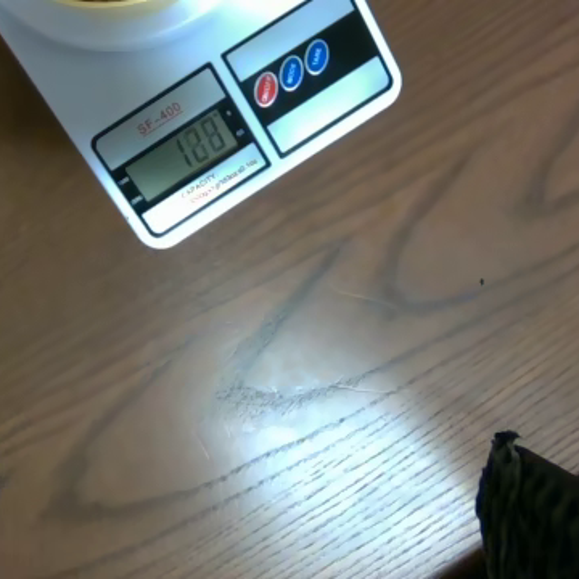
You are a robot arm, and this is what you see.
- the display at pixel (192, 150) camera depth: 0.25 metres
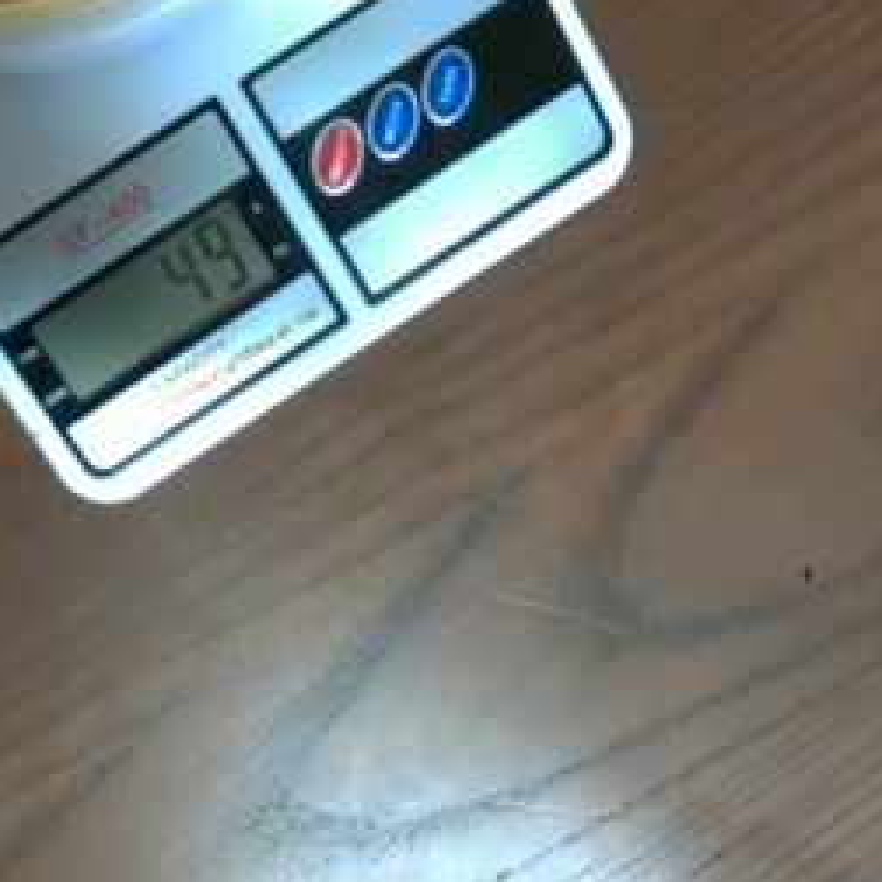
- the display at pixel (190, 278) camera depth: 0.25 metres
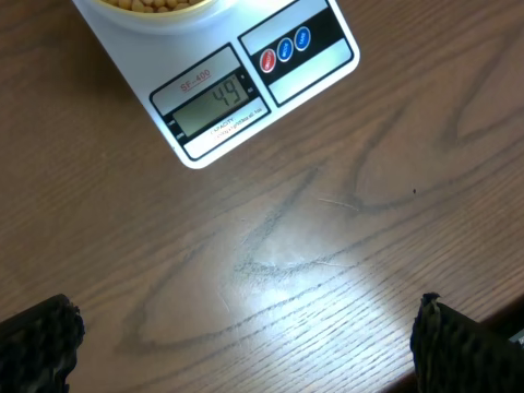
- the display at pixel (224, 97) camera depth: 0.25 metres
